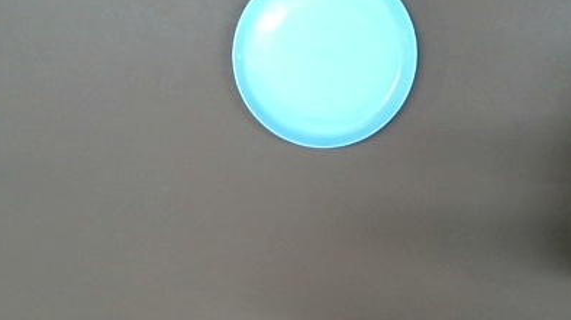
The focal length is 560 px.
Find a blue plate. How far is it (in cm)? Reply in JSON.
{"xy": [323, 45], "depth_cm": 57.5}
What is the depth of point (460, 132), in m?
0.59
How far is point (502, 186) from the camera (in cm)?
59.4
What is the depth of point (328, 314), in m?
0.63
